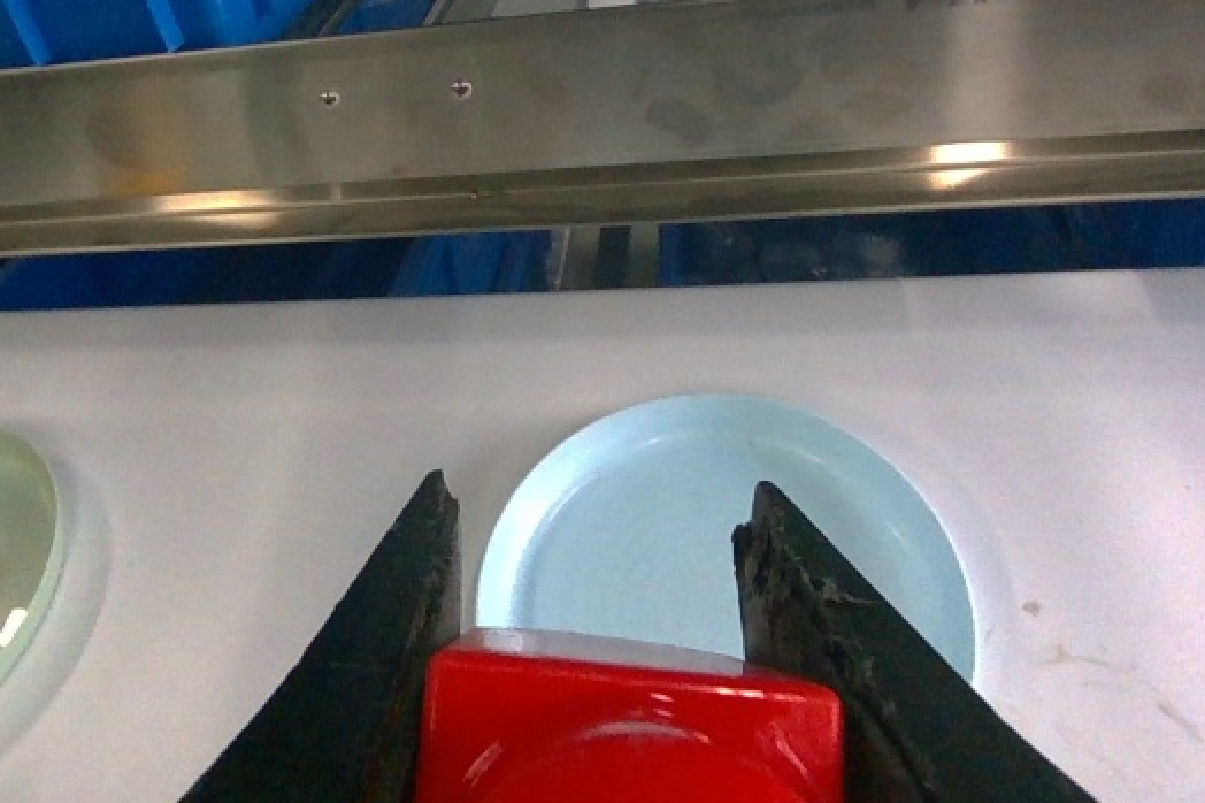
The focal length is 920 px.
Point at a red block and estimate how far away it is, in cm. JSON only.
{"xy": [631, 742], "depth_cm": 6.7}
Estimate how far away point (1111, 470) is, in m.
0.380
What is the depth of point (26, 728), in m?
0.377
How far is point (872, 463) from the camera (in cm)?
37.9
